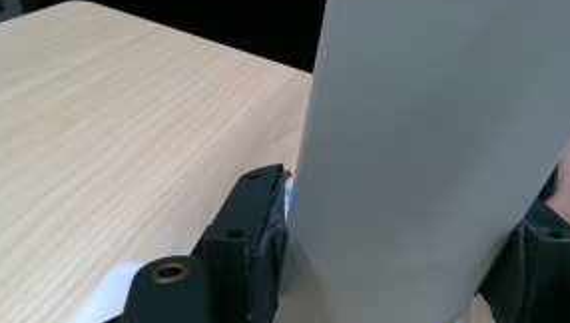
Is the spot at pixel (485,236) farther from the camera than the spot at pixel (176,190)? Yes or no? No.
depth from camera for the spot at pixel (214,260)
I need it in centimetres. 7.6 centimetres.
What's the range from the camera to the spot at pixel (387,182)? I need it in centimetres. 7.6 centimetres.
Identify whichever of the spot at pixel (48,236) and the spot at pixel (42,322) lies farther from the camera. The spot at pixel (48,236).
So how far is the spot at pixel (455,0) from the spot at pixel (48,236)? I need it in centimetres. 29.8 centimetres.
